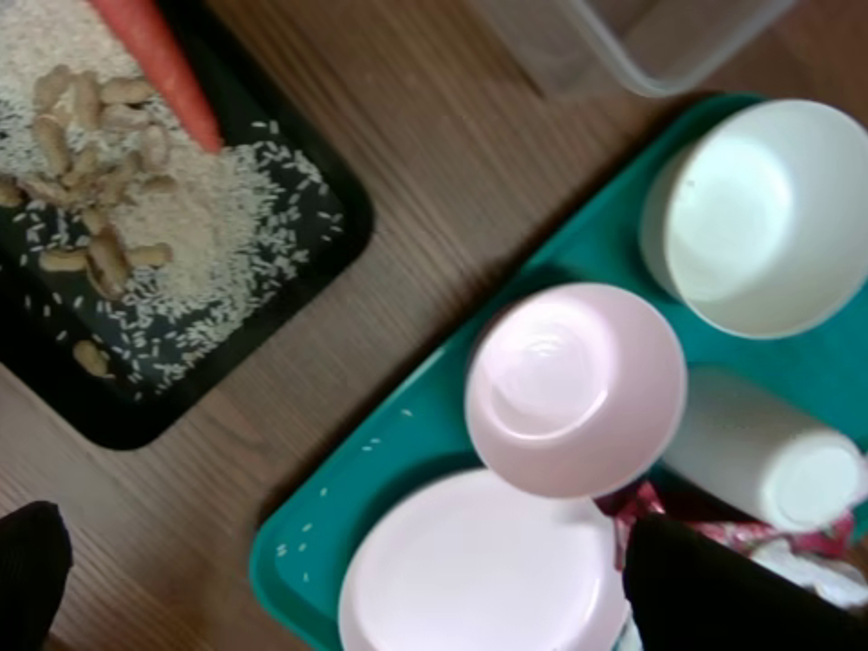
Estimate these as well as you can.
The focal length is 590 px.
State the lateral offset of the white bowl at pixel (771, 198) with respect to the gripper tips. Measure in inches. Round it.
10 to the right

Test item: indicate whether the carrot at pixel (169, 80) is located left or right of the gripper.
left

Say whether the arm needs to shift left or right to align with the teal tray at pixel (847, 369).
right

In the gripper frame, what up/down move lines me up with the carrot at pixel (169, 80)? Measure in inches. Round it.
2 up

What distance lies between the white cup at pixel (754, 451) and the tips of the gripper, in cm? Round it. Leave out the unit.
29

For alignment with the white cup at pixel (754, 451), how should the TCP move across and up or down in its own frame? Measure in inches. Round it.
8 to the right; 4 down

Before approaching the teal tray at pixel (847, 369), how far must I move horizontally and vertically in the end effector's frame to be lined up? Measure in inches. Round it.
13 to the right; 5 down

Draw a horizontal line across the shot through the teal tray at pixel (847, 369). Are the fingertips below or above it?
below

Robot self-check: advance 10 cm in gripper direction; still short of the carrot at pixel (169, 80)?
yep

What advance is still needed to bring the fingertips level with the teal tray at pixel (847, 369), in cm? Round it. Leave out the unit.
25

